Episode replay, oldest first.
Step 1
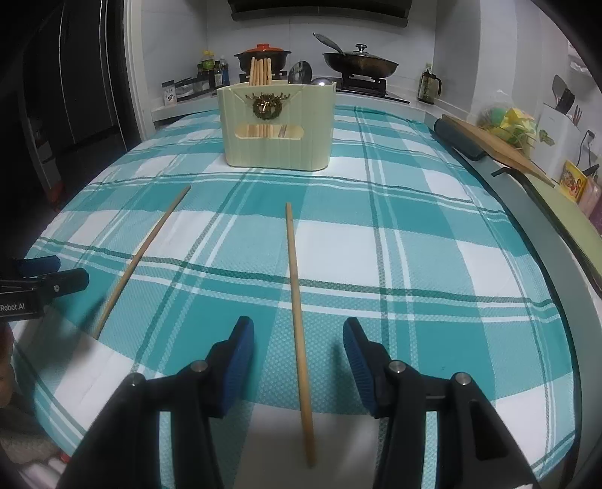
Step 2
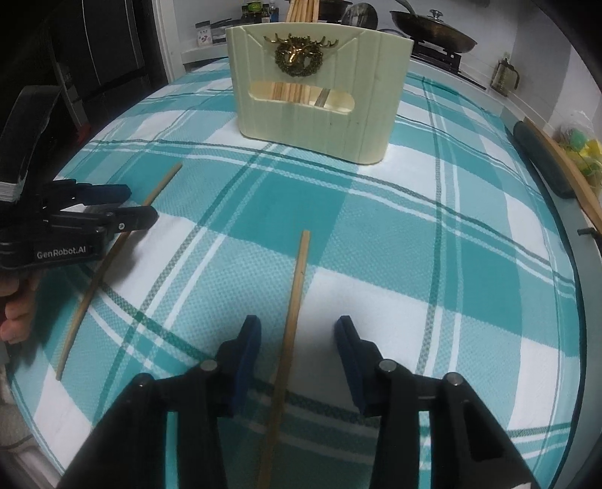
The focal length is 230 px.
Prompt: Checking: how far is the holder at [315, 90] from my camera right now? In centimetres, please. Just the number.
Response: 15.0

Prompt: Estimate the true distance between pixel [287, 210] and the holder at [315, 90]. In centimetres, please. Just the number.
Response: 10.4

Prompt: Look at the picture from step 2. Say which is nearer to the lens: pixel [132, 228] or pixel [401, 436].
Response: pixel [401, 436]

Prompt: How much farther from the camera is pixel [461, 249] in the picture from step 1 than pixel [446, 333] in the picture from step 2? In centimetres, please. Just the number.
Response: 8.7

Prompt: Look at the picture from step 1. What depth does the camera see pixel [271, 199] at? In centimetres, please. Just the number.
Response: 25.7

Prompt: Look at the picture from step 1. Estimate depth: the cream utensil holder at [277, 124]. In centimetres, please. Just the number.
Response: 26.1

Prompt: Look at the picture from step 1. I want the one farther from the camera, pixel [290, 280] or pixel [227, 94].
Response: pixel [227, 94]

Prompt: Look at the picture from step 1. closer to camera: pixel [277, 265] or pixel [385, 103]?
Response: pixel [277, 265]

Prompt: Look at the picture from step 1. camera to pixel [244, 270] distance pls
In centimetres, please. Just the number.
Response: 18.7

